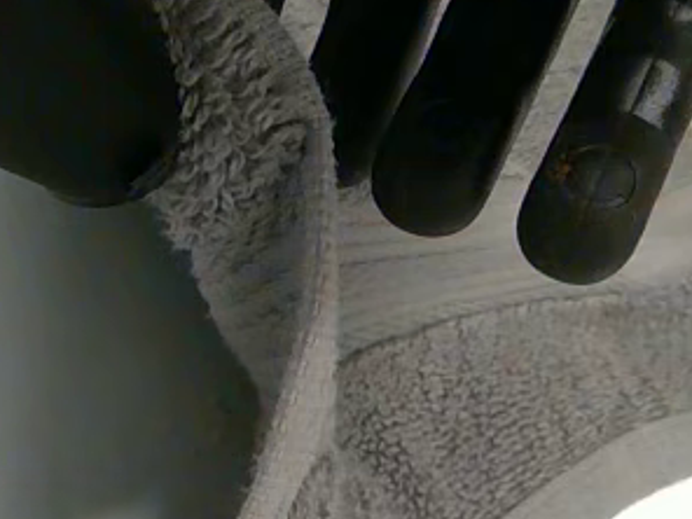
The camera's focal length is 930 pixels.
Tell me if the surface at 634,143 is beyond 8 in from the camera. no
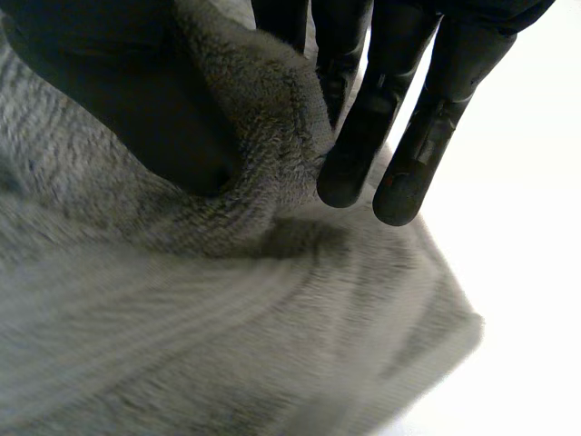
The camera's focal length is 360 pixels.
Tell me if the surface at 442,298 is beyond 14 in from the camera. no
